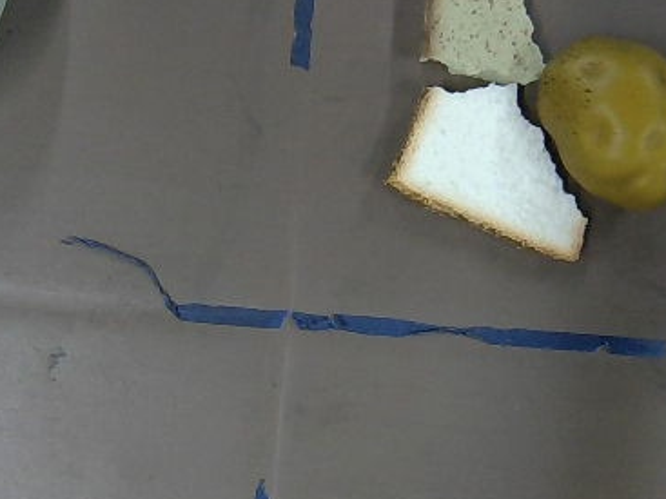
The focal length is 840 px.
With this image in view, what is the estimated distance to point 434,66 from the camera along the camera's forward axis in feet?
1.521

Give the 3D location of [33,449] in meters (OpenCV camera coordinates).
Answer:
(-0.160, 0.106, 0.437)

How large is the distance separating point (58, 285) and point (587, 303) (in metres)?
0.285

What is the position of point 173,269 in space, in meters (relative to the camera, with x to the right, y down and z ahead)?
(-0.085, 0.011, 0.447)

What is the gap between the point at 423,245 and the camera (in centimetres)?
46.1

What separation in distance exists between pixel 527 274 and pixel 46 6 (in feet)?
0.961

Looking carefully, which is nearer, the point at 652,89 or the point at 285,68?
the point at 652,89

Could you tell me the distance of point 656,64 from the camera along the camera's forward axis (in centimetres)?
42.6

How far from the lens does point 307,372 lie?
45.2 centimetres

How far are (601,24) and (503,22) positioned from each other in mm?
60

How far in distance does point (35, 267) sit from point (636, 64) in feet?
1.047

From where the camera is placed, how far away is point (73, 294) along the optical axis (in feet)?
1.448

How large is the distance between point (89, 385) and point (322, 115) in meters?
0.190

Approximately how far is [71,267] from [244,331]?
0.320ft

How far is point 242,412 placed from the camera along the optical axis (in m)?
0.448

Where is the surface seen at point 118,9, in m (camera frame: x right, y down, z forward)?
(-0.113, -0.126, 0.448)

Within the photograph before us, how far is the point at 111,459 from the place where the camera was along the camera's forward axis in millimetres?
441

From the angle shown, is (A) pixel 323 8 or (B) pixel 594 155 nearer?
(B) pixel 594 155

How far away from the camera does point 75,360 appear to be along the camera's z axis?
44.1cm

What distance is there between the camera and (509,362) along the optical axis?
1.520ft

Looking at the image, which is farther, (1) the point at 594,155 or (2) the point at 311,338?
(2) the point at 311,338
